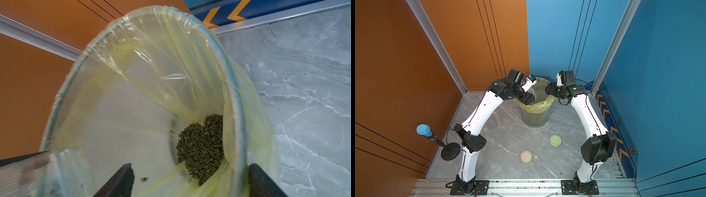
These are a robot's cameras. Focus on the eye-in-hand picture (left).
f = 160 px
distance from fingertips to the tea located at (200, 148): 23.4 centimeters
